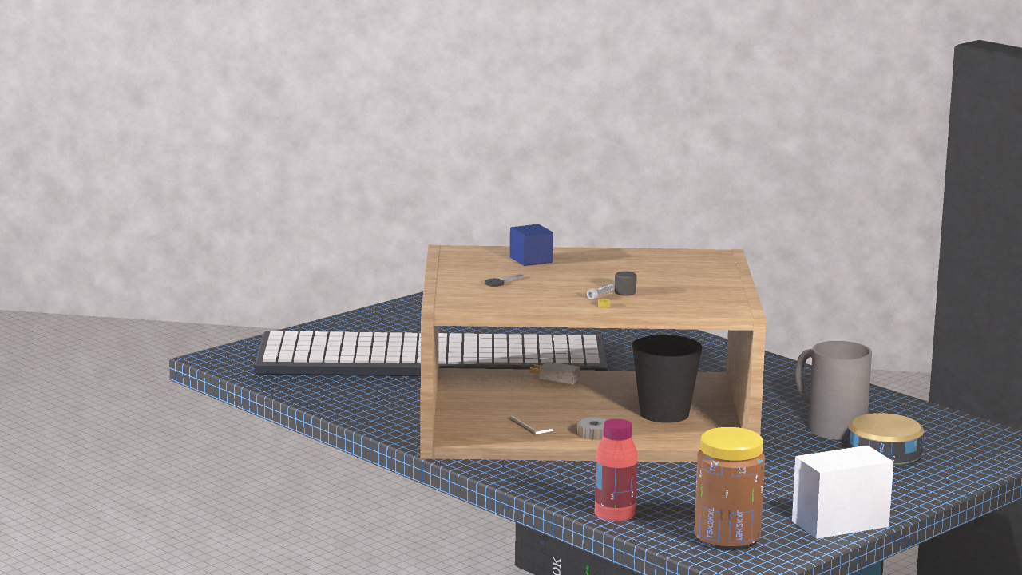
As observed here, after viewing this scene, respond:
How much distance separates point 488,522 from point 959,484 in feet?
6.688

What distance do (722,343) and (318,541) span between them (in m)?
1.587

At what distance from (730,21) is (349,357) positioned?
253.5 cm

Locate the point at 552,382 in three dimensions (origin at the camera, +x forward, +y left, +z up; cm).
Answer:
(291.5, -5.1, -11.5)

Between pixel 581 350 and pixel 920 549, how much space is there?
4.996ft

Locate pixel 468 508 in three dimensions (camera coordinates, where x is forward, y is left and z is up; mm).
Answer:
(4677, 83, -428)

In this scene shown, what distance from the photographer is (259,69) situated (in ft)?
18.164

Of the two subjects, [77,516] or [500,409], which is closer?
[500,409]

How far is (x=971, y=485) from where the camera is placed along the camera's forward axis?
8.713 feet

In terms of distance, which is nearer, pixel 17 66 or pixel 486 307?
pixel 486 307

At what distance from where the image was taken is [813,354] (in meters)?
2.784

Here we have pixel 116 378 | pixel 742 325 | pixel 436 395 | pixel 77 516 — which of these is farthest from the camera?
pixel 116 378

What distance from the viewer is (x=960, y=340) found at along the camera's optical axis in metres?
4.187

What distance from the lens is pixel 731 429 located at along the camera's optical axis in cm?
249.1

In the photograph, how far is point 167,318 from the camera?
18.879ft

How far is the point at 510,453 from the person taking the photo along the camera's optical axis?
2704mm

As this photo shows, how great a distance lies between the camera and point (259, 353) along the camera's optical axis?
3000 millimetres
